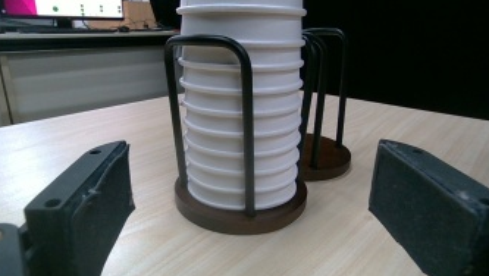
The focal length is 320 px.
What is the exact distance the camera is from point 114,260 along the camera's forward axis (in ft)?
0.618

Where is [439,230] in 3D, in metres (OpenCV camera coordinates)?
(0.037, 0.017, 0.063)

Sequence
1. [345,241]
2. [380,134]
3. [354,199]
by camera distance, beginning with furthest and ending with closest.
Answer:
[380,134] > [354,199] > [345,241]

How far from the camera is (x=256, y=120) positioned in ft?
0.665

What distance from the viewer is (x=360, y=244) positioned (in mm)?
215

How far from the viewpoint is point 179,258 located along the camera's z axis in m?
0.193

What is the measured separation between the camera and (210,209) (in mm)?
225

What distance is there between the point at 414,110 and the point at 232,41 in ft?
1.580

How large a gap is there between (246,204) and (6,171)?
0.799 feet

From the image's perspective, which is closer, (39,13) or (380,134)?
(380,134)

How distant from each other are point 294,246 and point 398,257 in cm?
6.4

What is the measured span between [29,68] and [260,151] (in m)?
1.382

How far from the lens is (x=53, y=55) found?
50.47 inches

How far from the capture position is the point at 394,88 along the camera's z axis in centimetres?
80.8

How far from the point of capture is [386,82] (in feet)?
2.684

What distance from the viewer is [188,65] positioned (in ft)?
0.664

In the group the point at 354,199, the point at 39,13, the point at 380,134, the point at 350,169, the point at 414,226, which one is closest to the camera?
the point at 414,226

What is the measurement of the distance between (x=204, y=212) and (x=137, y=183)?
0.304 feet

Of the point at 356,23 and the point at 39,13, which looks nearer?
the point at 356,23

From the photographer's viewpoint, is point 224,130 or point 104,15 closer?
point 224,130

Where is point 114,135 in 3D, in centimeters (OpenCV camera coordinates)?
(-16.8, -0.3, 39.8)

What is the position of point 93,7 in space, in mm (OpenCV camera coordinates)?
(-832, -714, 1685)
